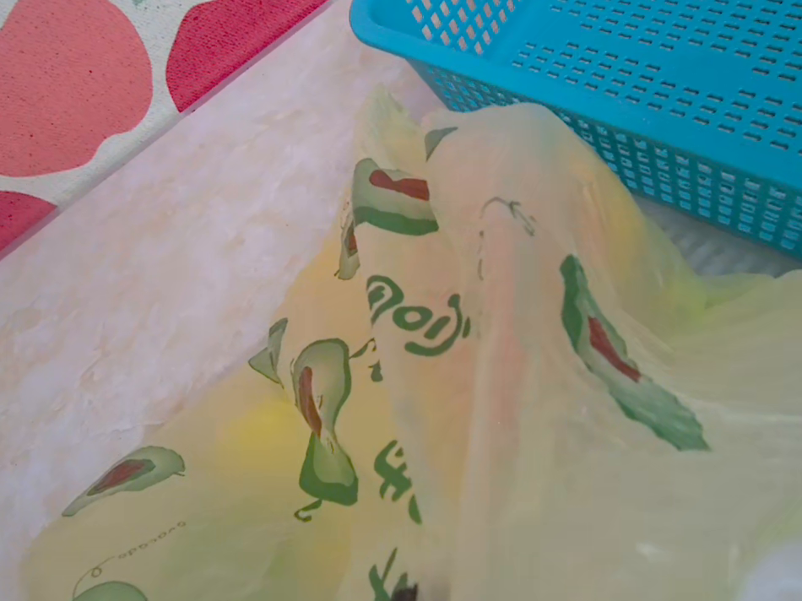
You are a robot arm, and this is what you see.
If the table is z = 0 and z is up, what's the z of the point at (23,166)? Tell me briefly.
The point at (23,166) is 3.0 cm above the table.
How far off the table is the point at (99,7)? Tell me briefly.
Relative to the table, the height of the point at (99,7) is 9.2 cm.
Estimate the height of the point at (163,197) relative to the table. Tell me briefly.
The point at (163,197) is 0.0 cm above the table.
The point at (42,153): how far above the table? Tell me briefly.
The point at (42,153) is 2.9 cm above the table.
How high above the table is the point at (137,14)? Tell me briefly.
The point at (137,14) is 7.1 cm above the table.
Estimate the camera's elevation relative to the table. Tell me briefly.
The camera is 31.1 cm above the table.
